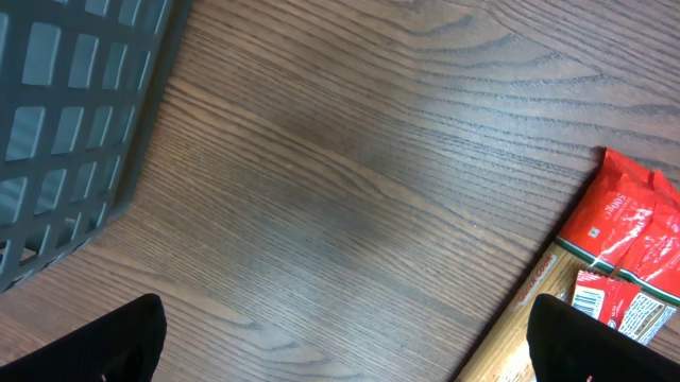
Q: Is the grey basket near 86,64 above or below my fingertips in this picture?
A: above
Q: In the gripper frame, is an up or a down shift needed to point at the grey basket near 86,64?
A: up
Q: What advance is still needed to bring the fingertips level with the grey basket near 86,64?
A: 10.8 centimeters
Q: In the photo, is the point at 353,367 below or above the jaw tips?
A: below
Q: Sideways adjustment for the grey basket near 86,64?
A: 12.5 centimeters to the left
